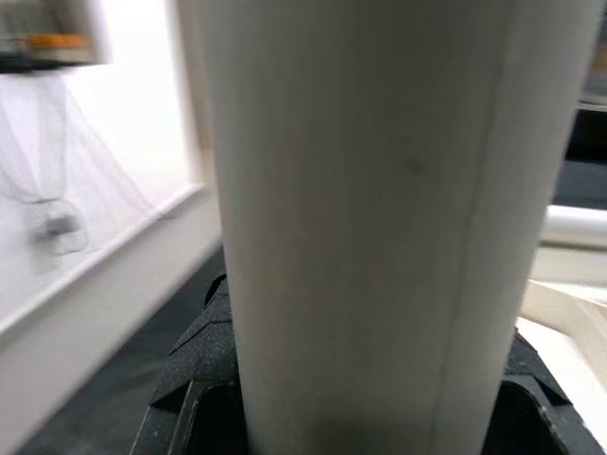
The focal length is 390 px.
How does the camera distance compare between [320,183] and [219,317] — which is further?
[219,317]

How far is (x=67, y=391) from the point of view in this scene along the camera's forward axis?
26.9 cm

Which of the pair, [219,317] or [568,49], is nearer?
[568,49]

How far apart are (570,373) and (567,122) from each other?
0.27 meters

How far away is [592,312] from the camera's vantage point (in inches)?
11.27

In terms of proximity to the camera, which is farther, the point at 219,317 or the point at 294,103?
the point at 219,317

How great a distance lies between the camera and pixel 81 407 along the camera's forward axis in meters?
0.25

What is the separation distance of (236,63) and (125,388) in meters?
0.28

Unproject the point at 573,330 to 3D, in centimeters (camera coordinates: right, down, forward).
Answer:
(20.0, 7.8, 28.2)

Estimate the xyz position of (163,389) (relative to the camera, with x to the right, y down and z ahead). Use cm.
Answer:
(-2.2, 2.6, 6.1)

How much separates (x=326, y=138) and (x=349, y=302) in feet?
0.08

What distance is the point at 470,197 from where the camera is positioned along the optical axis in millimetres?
48

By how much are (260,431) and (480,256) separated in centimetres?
4.3

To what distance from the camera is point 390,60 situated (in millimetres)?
41

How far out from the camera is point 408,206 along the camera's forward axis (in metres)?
0.05

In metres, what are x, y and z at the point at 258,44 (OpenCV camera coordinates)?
(-0.005, -0.021, 0.044)

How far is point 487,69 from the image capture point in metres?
0.04

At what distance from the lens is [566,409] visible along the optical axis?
6.1 cm

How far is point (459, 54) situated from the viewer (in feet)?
0.13

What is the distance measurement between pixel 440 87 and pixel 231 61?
25 mm
